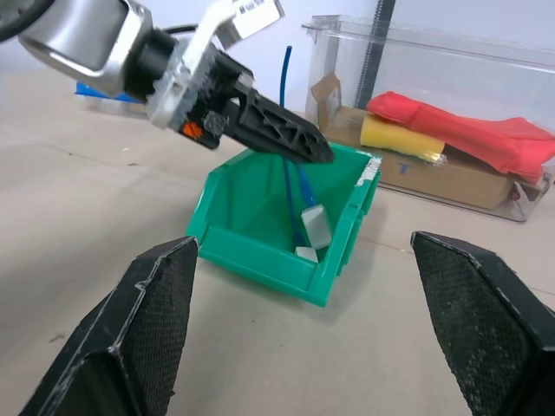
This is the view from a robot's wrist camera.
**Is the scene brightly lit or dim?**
The scene is brightly lit.

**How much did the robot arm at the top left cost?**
The photo can't tell.

**What distance is there between the bin at (261, 255) and pixel (513, 315) (cm)? Digits only.**
17.9

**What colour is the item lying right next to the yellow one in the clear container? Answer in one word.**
Red

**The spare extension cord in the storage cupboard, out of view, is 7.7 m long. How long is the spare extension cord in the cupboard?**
The spare extension cord is 7.7 m long.

